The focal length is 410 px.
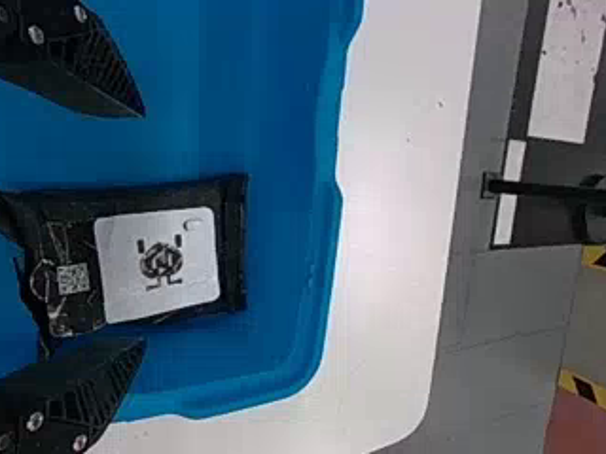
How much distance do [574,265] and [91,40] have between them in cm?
227.0

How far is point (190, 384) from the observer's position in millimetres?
210

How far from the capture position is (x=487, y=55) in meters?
1.43

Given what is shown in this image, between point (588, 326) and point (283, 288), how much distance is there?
2.20 m

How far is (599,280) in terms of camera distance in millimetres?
1903

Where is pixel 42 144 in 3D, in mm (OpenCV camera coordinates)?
(-137, -43, 211)

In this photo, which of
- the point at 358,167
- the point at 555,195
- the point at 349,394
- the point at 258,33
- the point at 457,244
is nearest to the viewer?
the point at 258,33

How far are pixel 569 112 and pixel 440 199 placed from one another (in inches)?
67.98

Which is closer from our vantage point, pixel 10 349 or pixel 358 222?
pixel 10 349

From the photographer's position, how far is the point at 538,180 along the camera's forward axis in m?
1.70

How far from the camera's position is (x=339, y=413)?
35.4cm

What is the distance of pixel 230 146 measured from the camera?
26.0 centimetres

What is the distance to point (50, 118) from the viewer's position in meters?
0.21

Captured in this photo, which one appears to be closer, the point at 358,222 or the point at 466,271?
the point at 358,222

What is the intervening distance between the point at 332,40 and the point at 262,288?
5.80 inches

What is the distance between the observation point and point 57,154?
0.704 feet

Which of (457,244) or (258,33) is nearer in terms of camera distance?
(258,33)

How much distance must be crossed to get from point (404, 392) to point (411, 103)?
0.862 ft

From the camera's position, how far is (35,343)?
222 mm

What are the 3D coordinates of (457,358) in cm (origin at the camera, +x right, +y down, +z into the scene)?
(60.5, 51.9, 163.1)

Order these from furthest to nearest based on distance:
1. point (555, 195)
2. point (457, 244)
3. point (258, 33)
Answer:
point (457, 244) → point (555, 195) → point (258, 33)

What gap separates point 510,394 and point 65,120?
212.8cm

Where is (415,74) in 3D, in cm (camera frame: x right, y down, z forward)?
(8.9, -12.1, 32.7)
